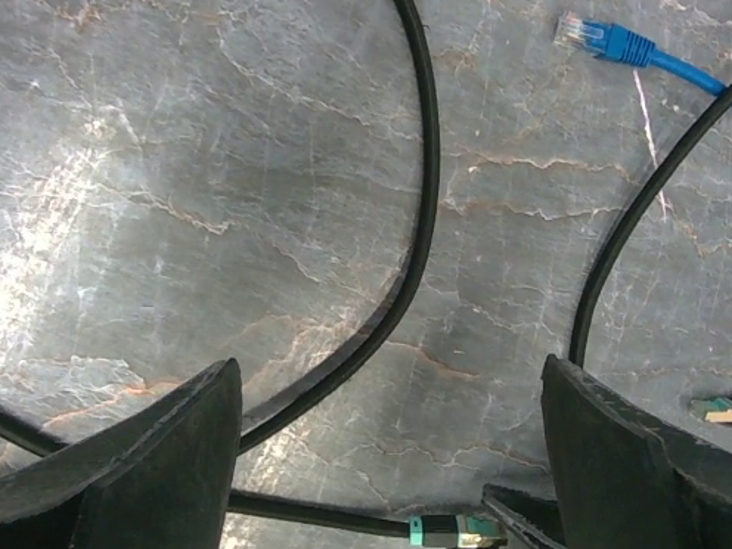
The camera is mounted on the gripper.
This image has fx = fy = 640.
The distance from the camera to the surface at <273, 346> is 249 mm.
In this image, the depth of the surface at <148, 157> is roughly 226 mm.
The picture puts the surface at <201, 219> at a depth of 234 mm.
